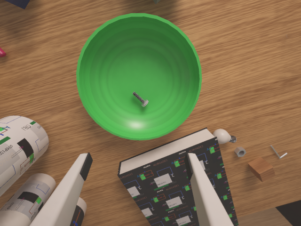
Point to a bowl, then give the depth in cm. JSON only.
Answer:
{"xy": [141, 69], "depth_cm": 18.9}

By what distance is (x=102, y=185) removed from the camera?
10.27 inches

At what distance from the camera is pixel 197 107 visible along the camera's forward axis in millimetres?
221

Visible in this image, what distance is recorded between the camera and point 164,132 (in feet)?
0.635

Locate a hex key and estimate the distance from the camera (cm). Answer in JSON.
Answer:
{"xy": [277, 154], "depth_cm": 27.1}

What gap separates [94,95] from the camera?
0.591ft

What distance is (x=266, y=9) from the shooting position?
0.180 m

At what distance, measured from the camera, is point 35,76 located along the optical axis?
18.3 centimetres

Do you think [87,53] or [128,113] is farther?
[128,113]

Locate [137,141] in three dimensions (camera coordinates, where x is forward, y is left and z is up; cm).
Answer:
(23.4, 2.2, -4.9)

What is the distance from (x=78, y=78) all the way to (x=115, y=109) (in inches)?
2.48

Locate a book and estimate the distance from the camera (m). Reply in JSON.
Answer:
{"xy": [170, 181], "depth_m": 0.230}

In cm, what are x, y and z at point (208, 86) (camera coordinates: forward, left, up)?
(21.1, -9.0, 4.0)

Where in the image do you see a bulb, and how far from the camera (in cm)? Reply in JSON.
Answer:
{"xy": [223, 136], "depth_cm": 21.8}

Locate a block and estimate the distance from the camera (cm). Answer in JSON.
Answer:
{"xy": [261, 169], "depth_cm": 25.2}

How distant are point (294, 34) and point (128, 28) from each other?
0.234m

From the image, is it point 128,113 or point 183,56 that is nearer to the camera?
point 183,56

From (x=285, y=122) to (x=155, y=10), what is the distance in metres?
0.289

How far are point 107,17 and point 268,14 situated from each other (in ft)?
0.691

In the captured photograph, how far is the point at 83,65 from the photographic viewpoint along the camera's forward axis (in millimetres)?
157

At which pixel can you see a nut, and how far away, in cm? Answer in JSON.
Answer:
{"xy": [240, 152], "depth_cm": 26.1}

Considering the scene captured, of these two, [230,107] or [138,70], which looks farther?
[230,107]

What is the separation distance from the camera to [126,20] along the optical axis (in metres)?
0.143
